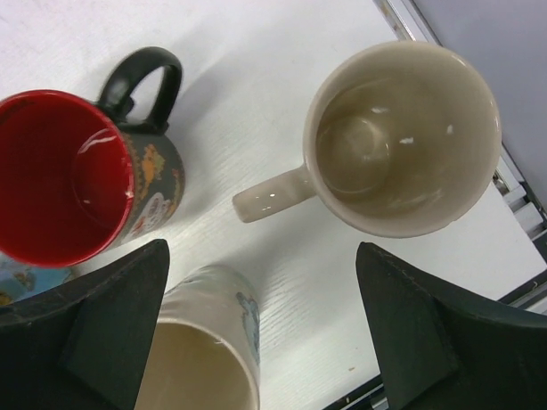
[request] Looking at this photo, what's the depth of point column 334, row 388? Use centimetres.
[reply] 32.1
